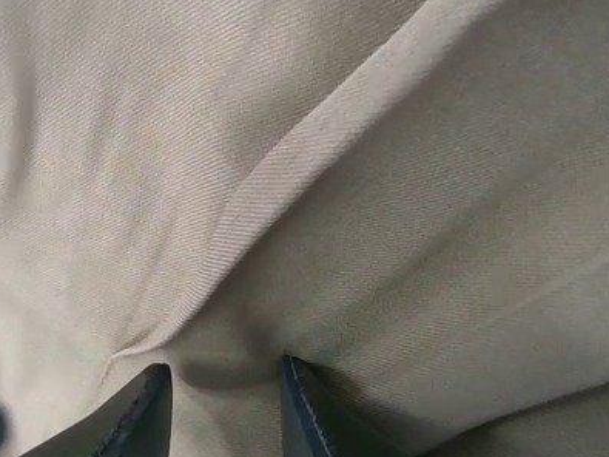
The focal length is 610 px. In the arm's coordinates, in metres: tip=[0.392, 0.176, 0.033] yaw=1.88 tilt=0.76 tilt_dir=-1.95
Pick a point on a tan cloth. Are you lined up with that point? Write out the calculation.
Tan cloth: at (215, 153)
Spot straight below the gripper: (226, 375)
Gap right in the picture: about 0.000 m
Gap up in the picture: about 0.053 m
Picture right, in the arm's axes = (cos(yaw), sin(yaw)) = (cos(1.88), sin(1.88)) = (-0.304, 0.953)
Picture up, in the arm's axes = (-sin(yaw), cos(yaw)) = (-0.953, -0.304)
Move = gap right * picture right + gap up * picture up = 0.000 * (-0.304, 0.953) + 0.053 * (-0.953, -0.304) = (-0.051, -0.016) m
Target = tip + move = (0.392, 0.176) + (-0.051, -0.016) = (0.341, 0.160) m
Length of the move = sqrt((-0.051)^2 + (-0.016)^2) = 0.053 m
Lined up (within 0.02 m)? 0.053 >= 0.02, so no
